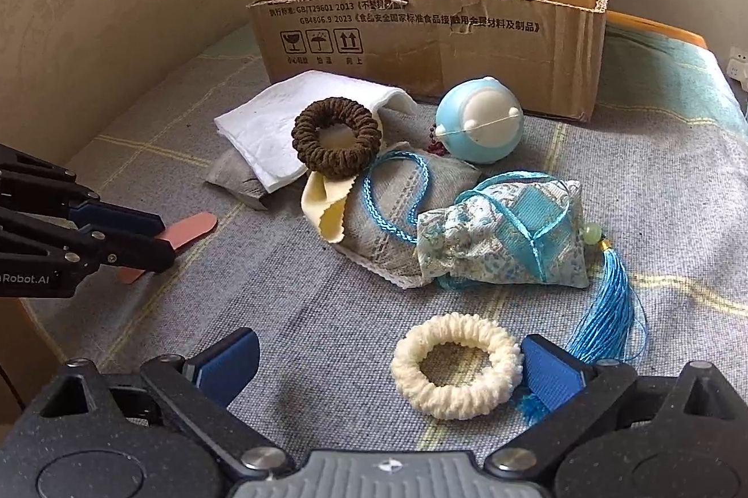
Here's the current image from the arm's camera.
On the image's horizontal axis, does the round blue toy fall left or right of the white cloth seen at (260, 127)? Format: JSON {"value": "right"}
Is a gripper opening of 7cm wide enough to fit around the round blue toy? Format: JSON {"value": true}
Thinking about the round blue toy, would the cream scrunchie need to go farther away from the camera or closer to the camera to end up in the same spot? Format: JSON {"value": "farther"}
To put the white cloth seen at (260, 127) where the cream scrunchie is, should it go right or left in the photo? Format: JSON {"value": "right"}
